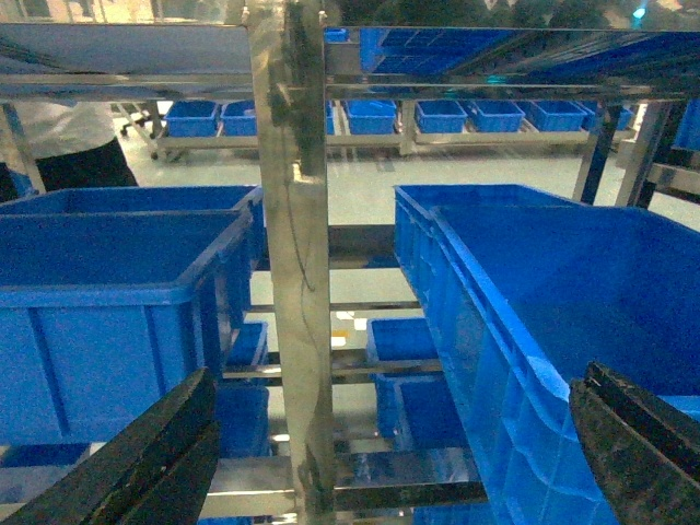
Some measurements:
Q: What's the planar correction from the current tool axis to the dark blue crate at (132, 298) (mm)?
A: left 203 mm / down 144 mm
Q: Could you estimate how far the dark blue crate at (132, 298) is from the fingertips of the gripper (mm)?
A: 349 mm
